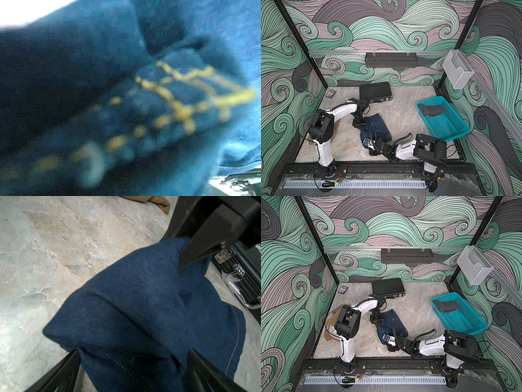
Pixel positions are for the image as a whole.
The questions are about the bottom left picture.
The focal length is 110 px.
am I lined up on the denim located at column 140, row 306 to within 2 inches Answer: Yep.
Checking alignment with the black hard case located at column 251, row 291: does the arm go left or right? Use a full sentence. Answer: The black hard case located at column 251, row 291 lies to the gripper's right.
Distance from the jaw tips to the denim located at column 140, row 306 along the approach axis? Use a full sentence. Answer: Counting only the direction the gripper points, the denim located at column 140, row 306 is ahead of the jaw tips by 0.6 inches.
